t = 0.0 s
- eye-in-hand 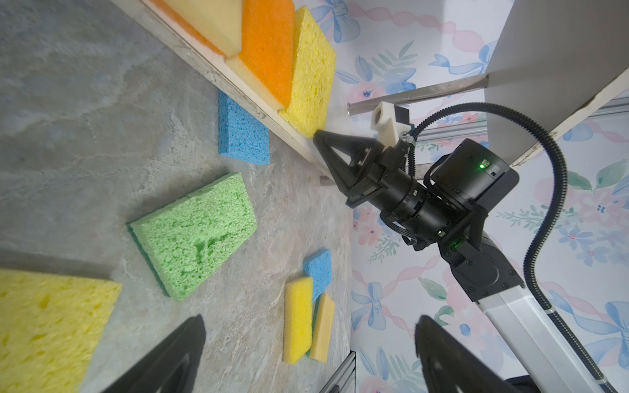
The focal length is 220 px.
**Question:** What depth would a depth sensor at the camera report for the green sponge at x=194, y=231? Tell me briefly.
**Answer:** The green sponge at x=194, y=231 sits about 19.8 cm away.

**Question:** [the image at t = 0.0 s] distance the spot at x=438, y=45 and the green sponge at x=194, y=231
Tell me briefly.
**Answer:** My estimate is 63.6 cm.

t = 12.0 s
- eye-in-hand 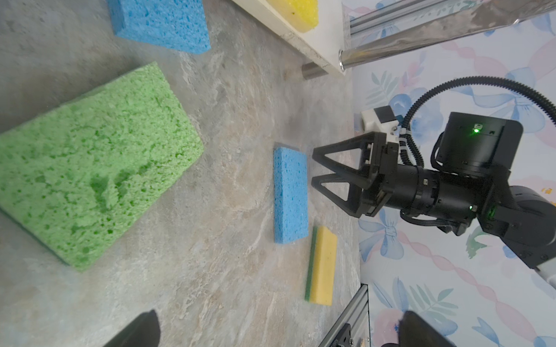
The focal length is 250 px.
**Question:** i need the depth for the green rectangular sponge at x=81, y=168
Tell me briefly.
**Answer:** 13.7 cm from the camera.

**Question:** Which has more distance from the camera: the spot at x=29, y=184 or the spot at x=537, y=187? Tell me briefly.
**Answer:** Farther: the spot at x=537, y=187

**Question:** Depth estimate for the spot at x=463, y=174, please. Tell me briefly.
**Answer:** Approximately 29.9 cm.

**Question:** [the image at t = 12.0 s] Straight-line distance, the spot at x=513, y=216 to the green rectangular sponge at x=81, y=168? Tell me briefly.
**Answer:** About 38.4 cm apart.

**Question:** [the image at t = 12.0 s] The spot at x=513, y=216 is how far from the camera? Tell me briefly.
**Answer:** It's about 26.6 cm away.

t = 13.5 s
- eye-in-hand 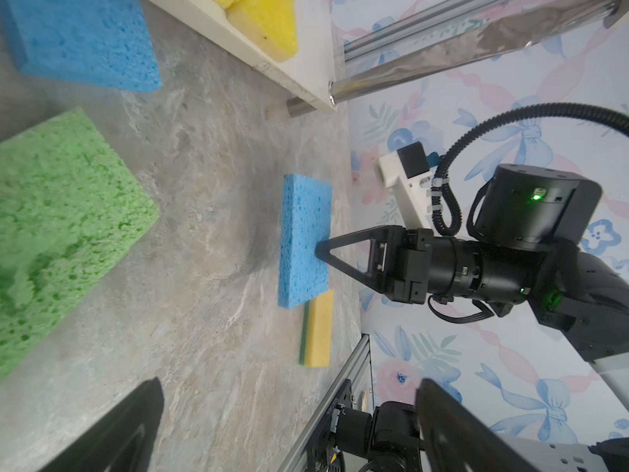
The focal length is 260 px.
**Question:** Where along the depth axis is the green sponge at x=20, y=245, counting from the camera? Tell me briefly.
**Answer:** Close to 10.6 cm.

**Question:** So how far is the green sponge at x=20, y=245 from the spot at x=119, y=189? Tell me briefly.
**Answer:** I get 5.4 cm.

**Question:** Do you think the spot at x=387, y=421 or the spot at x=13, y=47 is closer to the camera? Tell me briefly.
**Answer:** The spot at x=13, y=47 is closest.

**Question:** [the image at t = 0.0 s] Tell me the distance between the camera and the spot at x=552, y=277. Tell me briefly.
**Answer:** I'd say 59.8 cm.

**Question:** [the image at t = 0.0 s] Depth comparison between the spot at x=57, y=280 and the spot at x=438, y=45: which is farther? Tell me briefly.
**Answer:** The spot at x=438, y=45 is the farther one.

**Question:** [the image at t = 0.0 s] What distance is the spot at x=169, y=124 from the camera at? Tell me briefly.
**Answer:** Roughly 20.0 cm.

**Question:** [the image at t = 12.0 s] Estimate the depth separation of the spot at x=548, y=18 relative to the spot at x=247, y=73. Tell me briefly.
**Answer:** Just about 26.3 cm.

